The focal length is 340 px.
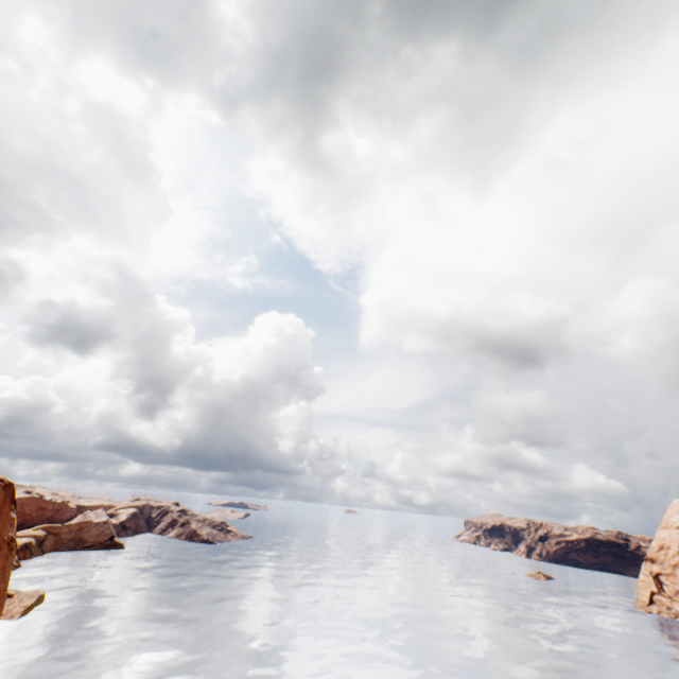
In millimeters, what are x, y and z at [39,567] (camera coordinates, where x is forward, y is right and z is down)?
(73625, -64997, 49352)

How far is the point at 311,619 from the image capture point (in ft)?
193

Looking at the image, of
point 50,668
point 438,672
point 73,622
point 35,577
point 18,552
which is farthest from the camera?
point 18,552

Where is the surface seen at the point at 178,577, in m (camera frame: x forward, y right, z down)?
(75.19, -35.60, 52.75)

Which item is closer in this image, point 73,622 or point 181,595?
point 73,622

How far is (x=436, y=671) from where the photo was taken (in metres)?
45.0

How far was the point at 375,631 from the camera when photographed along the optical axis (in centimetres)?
5575

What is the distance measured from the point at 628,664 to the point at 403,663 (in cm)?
3663

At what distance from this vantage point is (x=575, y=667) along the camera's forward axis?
4953cm

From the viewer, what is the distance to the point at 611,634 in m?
64.3

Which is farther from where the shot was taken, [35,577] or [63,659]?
[35,577]

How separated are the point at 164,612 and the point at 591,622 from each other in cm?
8368

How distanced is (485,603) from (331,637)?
44.7 meters

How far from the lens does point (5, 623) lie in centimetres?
4722

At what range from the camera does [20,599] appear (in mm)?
52562

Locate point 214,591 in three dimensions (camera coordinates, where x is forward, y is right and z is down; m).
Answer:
(68.38, -25.11, 50.75)

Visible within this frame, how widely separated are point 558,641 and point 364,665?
3877 cm

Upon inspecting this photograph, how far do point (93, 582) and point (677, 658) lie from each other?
4137 inches

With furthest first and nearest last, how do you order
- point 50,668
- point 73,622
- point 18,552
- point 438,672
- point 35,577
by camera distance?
1. point 18,552
2. point 35,577
3. point 73,622
4. point 438,672
5. point 50,668

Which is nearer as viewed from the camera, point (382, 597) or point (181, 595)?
point (181, 595)

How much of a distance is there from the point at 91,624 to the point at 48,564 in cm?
4046

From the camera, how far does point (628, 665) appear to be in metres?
51.8

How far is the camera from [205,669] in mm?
40250
